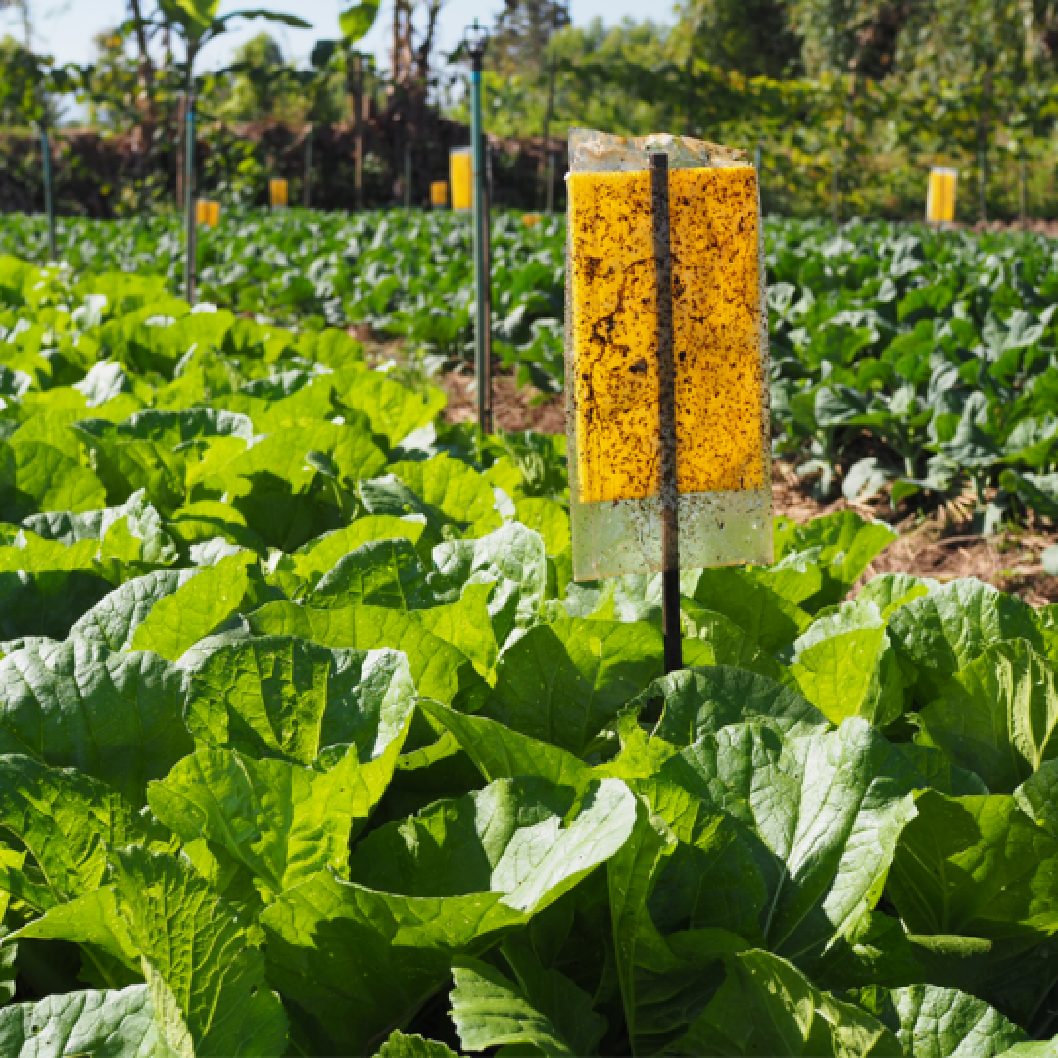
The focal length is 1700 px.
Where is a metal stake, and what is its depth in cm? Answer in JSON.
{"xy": [667, 414], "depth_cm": 116.7}
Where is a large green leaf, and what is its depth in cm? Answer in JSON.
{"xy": [432, 898], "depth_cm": 95.7}
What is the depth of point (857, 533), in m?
1.555
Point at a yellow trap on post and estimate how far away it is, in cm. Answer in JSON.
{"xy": [696, 357], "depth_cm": 117.0}
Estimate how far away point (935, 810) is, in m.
1.059
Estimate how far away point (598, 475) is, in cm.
116.6
